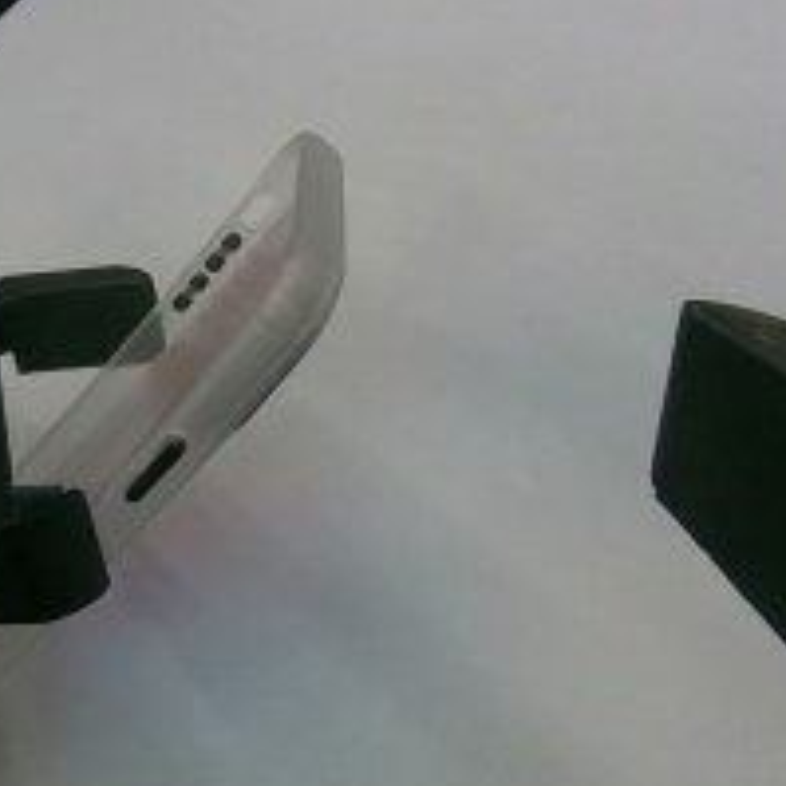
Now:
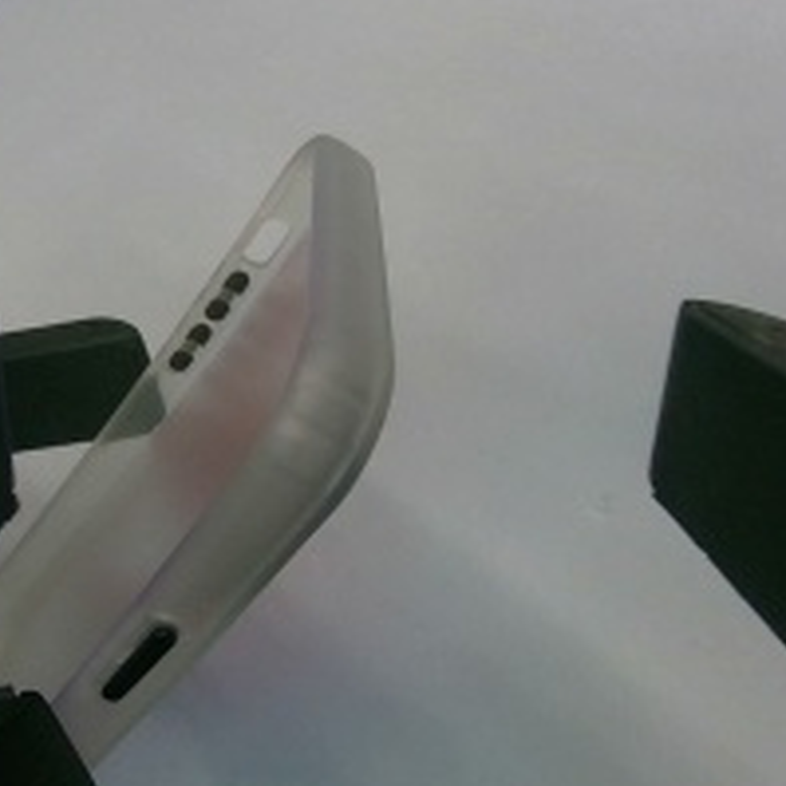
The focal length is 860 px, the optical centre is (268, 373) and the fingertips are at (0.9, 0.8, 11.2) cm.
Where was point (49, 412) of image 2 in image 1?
[71, 338]
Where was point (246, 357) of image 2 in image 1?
[233, 301]
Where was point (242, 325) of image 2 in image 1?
[233, 277]
